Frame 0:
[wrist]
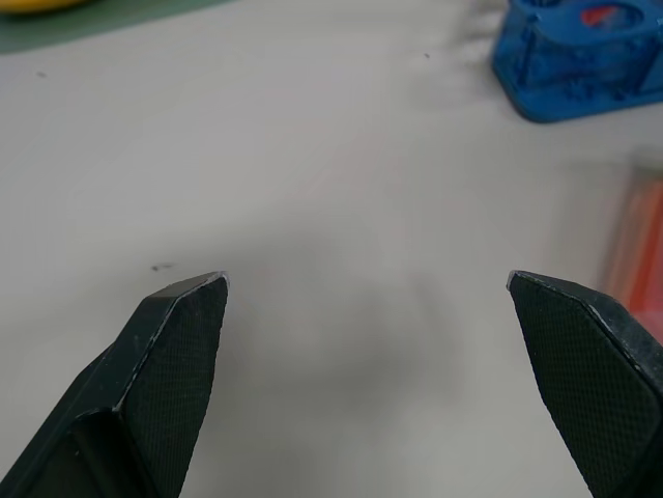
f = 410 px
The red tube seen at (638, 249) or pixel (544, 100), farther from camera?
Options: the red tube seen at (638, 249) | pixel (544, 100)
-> pixel (544, 100)
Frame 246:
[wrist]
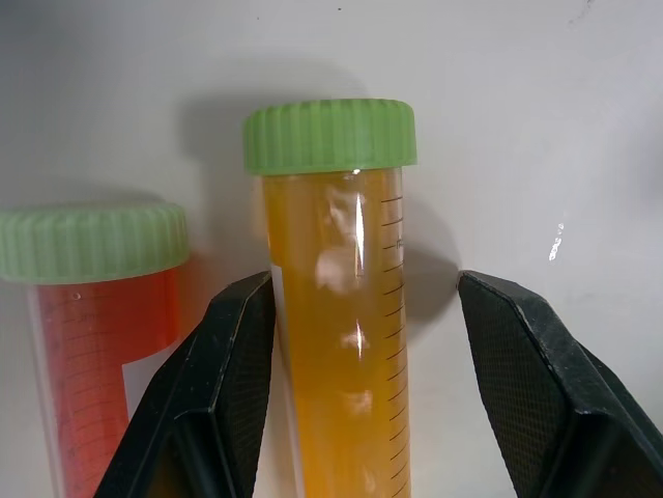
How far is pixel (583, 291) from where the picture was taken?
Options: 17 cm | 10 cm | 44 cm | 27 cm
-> 10 cm
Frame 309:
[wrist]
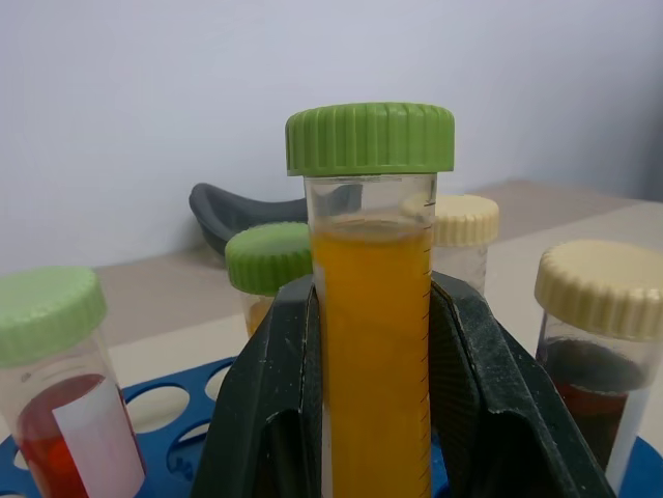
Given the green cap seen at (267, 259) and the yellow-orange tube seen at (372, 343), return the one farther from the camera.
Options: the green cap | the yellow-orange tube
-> the green cap
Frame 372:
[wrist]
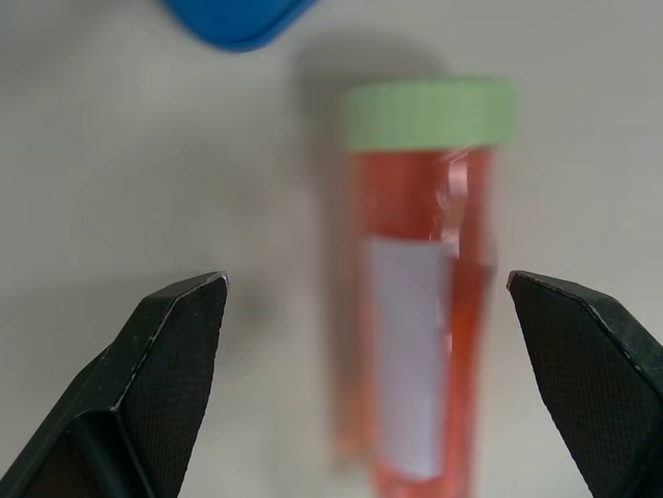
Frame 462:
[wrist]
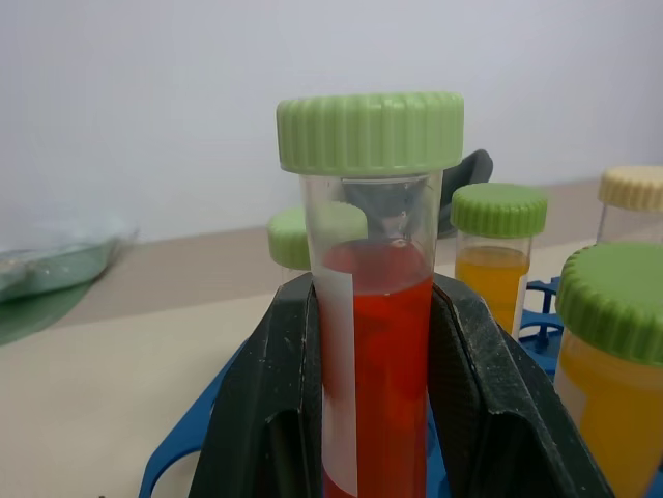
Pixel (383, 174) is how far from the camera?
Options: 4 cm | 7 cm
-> 7 cm
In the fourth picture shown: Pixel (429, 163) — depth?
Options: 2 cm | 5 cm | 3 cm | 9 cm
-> 9 cm
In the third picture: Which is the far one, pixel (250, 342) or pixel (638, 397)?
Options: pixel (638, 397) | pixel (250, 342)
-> pixel (638, 397)
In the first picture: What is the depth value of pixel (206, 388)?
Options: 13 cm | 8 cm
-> 8 cm
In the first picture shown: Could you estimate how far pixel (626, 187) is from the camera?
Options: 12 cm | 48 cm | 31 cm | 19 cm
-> 19 cm
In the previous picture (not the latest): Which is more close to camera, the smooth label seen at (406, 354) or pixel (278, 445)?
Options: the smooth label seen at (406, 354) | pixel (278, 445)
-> the smooth label seen at (406, 354)
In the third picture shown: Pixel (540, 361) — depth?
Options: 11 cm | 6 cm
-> 11 cm
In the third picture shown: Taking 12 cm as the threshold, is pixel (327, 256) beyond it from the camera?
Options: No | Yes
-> No
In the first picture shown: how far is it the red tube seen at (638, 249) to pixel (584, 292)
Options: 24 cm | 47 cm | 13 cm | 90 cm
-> 13 cm
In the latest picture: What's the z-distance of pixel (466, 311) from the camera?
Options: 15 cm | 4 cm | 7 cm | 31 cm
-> 7 cm
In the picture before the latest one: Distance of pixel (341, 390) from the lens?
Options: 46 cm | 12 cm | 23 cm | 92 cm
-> 12 cm
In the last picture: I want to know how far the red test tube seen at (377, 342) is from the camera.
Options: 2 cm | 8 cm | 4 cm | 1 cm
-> 8 cm
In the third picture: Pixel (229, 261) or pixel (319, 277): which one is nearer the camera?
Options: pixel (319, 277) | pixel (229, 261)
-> pixel (319, 277)
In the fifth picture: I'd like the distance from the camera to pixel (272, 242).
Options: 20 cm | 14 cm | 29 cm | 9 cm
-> 14 cm
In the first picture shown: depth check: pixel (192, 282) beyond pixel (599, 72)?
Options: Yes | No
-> No
